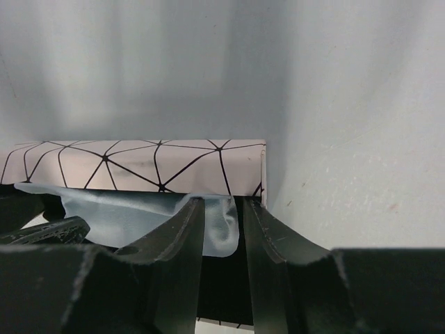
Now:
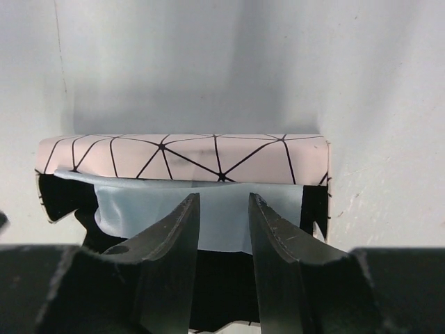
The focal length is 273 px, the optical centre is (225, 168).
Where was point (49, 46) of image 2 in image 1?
out of view
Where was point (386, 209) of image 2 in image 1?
[333, 197]
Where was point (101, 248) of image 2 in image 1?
hidden
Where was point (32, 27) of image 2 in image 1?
out of view
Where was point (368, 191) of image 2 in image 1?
[313, 180]
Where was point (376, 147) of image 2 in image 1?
[318, 136]
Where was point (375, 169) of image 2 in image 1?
[319, 158]
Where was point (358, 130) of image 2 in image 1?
[298, 119]
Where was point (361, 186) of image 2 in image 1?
[306, 175]
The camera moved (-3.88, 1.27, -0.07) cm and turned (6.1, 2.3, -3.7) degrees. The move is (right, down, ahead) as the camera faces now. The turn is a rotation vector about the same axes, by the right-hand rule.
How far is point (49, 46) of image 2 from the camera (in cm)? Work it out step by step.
In image 1: out of view, so can't triangulate
Depth by eye ≈ 17.3 cm
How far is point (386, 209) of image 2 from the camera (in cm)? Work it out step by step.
In image 1: (333, 197)
Lens distortion: small
Corrected for the turn = (333, 197) rotated by (-6.1, -2.3, 3.7) degrees = (319, 233)
Disparity in x = 319 - 386 = -67 px
Pixels from centre = 319 - 225 = 94 px
Depth = (focal length · move right - pixels from centre · move ahead) / disparity = (273 · (-3.88) - 94 · (-0.07)) / (-67) = (-1059.24 - (-6.58)) / (-67) = -1052.66 / (-67) = 15.7 cm
